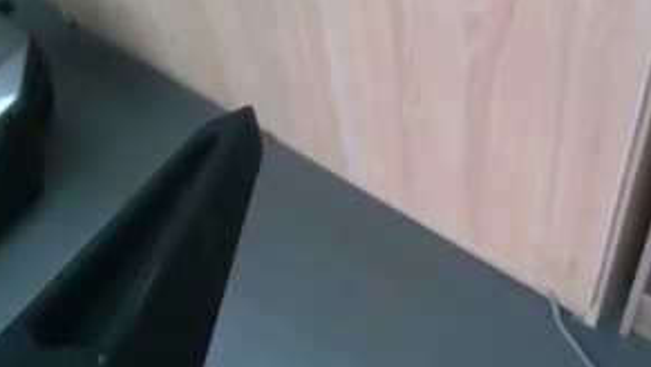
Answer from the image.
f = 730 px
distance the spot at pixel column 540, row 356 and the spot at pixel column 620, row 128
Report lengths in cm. Roughly 42.1 cm.
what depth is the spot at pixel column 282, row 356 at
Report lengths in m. I'd estimate 1.064 m.
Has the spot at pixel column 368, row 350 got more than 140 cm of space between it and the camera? No
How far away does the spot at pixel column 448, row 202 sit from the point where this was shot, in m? It's roughly 0.980 m from the lens.
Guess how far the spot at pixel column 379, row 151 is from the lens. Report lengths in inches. Maybe 39.7 in.
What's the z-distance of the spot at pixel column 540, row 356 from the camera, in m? Roughly 0.988 m.
